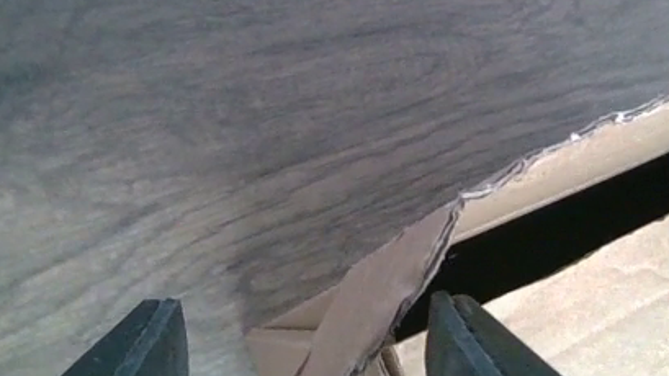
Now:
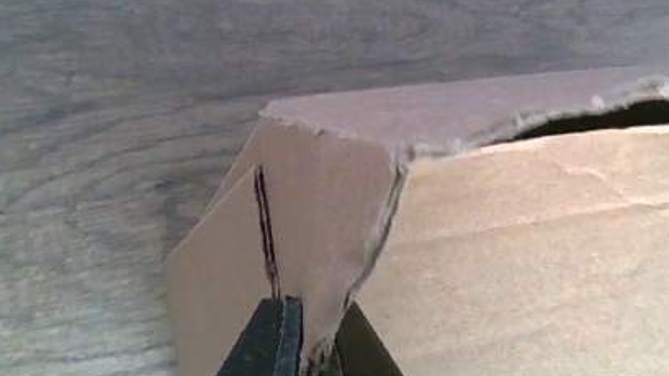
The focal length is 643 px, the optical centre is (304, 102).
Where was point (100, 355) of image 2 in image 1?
out of view
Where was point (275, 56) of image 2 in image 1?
[308, 122]
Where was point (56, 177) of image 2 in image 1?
[139, 279]
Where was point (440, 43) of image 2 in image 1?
[454, 75]
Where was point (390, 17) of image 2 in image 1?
[403, 61]
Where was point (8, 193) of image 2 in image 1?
[101, 304]
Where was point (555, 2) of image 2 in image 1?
[552, 10]
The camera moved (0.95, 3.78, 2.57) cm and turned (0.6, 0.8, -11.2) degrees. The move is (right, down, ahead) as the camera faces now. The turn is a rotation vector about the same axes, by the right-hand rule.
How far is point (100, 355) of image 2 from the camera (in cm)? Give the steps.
Same point in image 1: out of view, so can't triangulate
Depth by eye ≈ 25.6 cm
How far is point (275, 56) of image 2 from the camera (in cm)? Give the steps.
Same point in image 1: (308, 122)
Lens distortion: small
Without the rotation = (308, 122) rotated by (-0.6, -0.8, 11.2) degrees = (294, 128)
Parallax in y = 128 - 56 = 72 px
Pixels from centre = 128 - 102 = 26 px
Depth = (focal length * move down - pixels from centre * move ahead) / parallax = (643 * 3.78 - 26 * 2.57) / 72 = (2430.54 - 66.82) / 72 = 2363.72 / 72 = 32.8 cm
